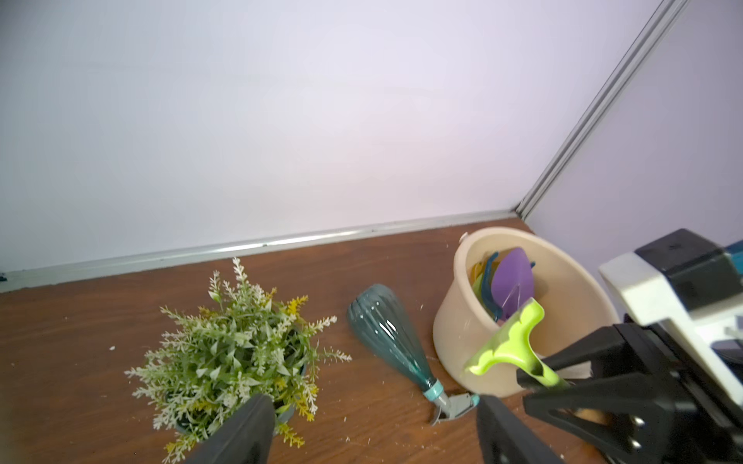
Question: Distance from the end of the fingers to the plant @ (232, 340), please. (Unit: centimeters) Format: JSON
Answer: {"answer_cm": 17.5}

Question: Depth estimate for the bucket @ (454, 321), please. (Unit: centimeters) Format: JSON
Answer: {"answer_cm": 36.5}

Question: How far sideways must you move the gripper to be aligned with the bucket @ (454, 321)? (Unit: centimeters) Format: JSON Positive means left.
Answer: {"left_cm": -11.6}

